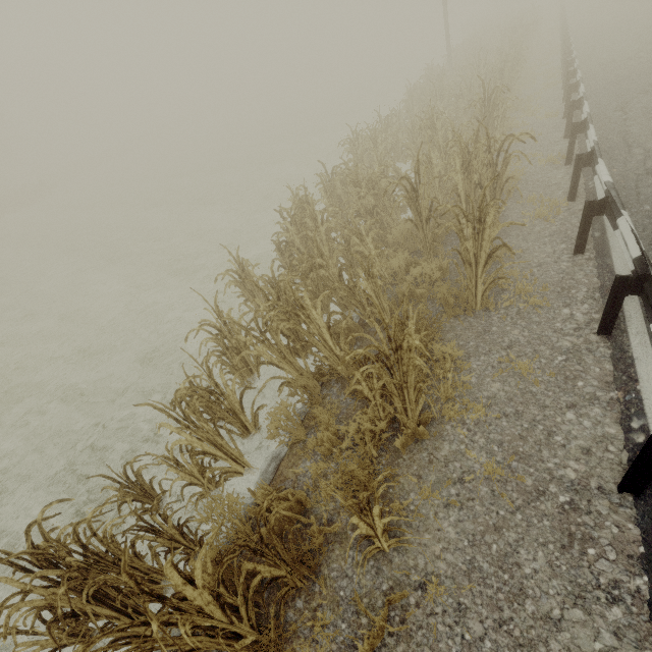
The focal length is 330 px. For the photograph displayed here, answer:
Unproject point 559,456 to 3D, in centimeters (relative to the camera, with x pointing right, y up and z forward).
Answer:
(233, -130, 325)

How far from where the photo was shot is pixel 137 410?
6.38 m

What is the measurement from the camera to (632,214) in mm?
5512

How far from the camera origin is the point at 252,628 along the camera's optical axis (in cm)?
270

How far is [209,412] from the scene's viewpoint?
16.2 ft

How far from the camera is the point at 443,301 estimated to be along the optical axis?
489cm

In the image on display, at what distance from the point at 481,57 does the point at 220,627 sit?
2481 centimetres

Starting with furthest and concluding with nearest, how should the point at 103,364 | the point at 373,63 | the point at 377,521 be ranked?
the point at 373,63 → the point at 103,364 → the point at 377,521

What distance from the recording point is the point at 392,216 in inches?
297

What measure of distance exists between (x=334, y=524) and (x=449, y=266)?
4767 mm

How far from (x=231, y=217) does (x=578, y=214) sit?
40.4 feet

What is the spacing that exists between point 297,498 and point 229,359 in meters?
2.55

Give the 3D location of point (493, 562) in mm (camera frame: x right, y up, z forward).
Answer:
(1430, -2021, 2781)

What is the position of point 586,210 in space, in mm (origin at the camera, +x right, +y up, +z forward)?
(3911, 1737, 4898)

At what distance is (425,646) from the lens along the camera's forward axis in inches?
99.3

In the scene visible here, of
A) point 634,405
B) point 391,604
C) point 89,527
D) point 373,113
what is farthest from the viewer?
point 373,113

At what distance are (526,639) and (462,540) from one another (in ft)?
2.31

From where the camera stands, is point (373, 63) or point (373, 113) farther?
point (373, 63)

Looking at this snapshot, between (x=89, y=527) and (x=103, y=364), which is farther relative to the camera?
(x=103, y=364)

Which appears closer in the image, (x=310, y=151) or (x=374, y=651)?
(x=374, y=651)

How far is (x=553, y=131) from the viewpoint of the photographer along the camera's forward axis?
9.74 meters
